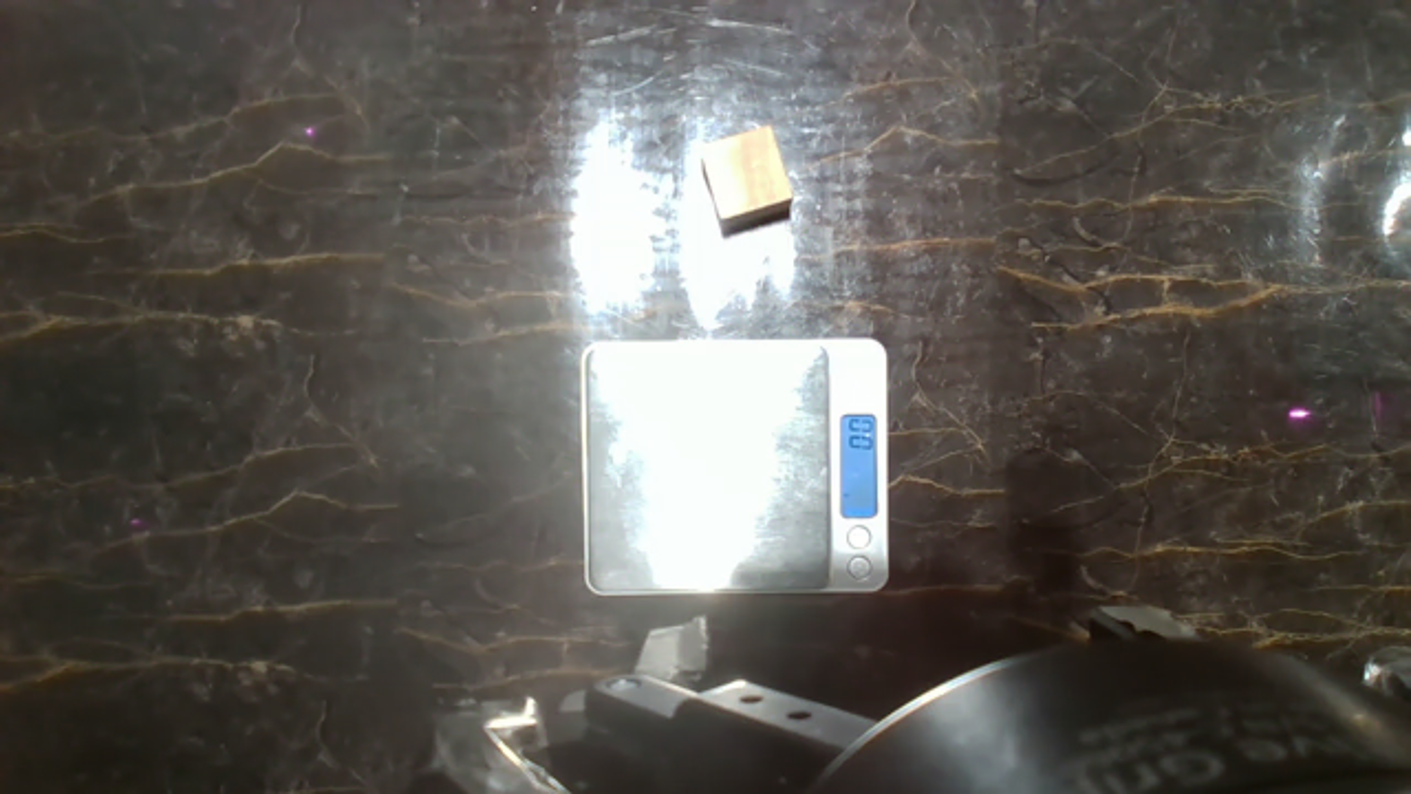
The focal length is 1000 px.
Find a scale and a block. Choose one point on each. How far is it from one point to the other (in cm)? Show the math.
Scale: pixel (733, 426), depth ≈ 41.8 cm
Block: pixel (741, 162), depth ≈ 39.4 cm
Gap in the image plane ≈ 10.5 cm
Depth gap = 41.8 − 39.4 = 2.4 cm
Distance = √(gap in the image plane² + depth gap²) = √(10.5² + 2.4²) = 10.8 cm
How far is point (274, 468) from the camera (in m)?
0.42
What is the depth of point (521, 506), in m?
0.42
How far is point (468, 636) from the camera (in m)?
0.43
